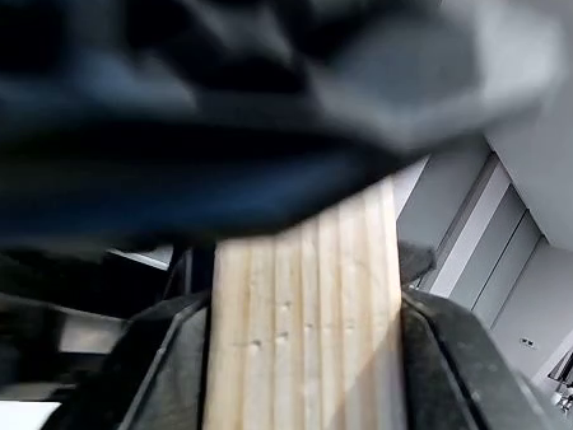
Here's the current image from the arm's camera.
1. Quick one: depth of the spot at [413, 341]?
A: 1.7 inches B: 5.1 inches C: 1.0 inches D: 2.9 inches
D
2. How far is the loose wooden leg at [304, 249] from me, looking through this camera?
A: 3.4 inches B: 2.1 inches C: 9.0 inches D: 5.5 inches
A
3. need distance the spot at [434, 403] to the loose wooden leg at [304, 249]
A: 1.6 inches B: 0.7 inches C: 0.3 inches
A
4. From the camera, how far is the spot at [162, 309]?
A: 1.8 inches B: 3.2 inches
B
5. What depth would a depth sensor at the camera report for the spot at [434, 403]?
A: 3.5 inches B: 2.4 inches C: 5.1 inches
B
